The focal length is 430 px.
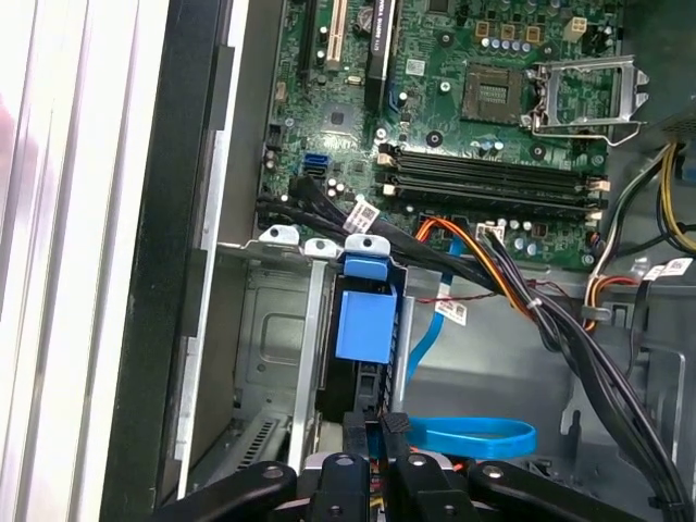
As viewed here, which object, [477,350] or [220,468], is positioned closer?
[220,468]

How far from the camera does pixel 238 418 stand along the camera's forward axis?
0.315 m

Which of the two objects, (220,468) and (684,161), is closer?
(220,468)

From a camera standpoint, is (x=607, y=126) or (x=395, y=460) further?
(x=607, y=126)

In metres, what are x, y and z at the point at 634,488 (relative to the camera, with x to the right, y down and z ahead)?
(0.169, 0.130, 0.249)

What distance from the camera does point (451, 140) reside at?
31.0 centimetres

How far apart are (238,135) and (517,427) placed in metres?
0.200

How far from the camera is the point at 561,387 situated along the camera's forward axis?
321 mm

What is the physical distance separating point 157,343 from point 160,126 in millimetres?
77

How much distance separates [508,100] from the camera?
30.9cm

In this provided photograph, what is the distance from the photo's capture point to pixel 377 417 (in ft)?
0.536

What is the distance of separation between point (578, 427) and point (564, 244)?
125 mm

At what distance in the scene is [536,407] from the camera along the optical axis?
32.0 cm

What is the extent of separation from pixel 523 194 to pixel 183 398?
251mm

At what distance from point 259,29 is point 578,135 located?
0.223 m

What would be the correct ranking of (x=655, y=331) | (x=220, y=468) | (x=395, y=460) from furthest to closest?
(x=655, y=331), (x=220, y=468), (x=395, y=460)

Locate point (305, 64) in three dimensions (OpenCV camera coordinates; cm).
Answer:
(-2.9, -14.5, 30.6)

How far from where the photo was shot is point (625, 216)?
31.5 centimetres

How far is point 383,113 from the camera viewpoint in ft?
1.019

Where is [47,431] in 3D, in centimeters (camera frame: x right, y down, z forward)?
(-22.6, 12.4, 32.2)

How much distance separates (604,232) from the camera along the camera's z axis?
1.021 feet

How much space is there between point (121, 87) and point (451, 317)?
303 mm

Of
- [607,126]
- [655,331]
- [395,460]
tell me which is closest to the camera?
[395,460]
